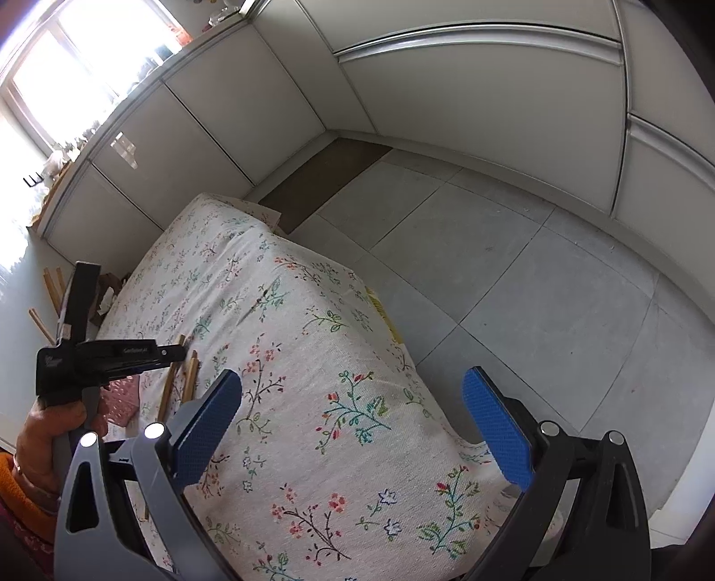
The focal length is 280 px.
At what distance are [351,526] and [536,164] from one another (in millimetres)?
602

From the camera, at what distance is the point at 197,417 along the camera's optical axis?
75 millimetres

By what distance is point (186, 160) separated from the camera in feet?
2.658

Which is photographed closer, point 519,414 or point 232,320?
point 519,414

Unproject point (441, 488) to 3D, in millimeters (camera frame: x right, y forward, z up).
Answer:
(42, 102, -91)

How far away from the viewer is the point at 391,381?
0.515 ft

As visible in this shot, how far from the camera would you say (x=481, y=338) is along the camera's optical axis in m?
0.436

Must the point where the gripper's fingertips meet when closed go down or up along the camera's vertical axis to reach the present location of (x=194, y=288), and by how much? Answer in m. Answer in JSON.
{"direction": "up", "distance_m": 0.047}

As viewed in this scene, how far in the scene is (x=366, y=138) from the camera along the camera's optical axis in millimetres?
912

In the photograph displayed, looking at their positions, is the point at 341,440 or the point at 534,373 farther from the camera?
the point at 534,373

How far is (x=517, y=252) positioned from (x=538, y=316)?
14.4 centimetres

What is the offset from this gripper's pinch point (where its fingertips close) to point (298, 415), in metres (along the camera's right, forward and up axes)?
(-0.035, 0.031, -0.038)

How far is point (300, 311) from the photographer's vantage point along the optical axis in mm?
206

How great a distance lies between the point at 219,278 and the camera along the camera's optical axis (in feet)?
0.982

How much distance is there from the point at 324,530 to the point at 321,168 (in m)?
1.128

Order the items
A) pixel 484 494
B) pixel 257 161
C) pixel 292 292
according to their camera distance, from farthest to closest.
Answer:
pixel 257 161 > pixel 292 292 > pixel 484 494

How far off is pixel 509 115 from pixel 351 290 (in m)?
0.433

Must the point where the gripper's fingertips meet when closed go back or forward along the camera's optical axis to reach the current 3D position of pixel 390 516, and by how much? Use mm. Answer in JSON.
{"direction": "back", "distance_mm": 26}

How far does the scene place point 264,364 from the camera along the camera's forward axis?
196 millimetres

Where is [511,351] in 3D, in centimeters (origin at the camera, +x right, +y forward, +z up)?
(26.5, 39.8, -9.3)

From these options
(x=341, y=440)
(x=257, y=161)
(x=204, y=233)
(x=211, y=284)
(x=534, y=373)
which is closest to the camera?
(x=341, y=440)

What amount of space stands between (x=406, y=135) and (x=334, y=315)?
0.710m

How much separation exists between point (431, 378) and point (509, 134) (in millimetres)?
486

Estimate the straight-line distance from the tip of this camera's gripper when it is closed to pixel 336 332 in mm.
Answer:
57

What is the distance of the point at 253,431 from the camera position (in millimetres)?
169

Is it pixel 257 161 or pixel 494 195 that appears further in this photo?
pixel 257 161

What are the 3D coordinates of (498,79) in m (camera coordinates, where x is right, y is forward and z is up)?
(0.250, 0.311, 0.370)
